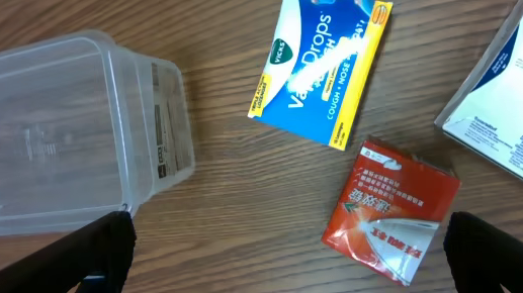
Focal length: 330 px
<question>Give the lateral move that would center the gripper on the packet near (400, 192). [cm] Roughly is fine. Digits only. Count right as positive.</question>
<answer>8</answer>
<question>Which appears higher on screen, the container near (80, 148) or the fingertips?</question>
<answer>The container near (80, 148).</answer>
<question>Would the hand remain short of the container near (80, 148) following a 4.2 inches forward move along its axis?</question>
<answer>Yes.</answer>
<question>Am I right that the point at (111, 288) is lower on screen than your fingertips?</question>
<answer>Yes.</answer>
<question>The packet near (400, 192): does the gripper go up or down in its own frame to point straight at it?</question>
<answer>down</answer>
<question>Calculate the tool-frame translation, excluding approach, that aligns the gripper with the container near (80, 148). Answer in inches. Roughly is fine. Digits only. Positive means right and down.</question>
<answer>[-9, 4]</answer>
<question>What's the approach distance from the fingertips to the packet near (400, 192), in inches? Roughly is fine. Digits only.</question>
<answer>5</answer>
